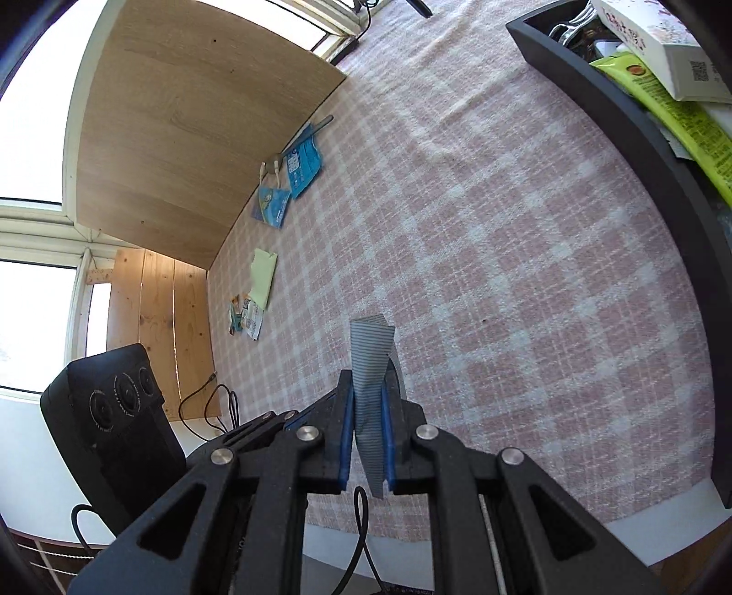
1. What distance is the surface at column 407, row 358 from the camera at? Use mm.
216 millimeters.
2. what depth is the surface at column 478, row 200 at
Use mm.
183 millimeters.
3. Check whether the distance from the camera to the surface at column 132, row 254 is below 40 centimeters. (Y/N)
N.
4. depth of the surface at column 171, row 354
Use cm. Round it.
51 centimeters.
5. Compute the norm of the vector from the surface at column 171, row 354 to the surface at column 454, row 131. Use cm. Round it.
64 centimeters.
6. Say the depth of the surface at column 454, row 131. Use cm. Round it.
20 centimeters.
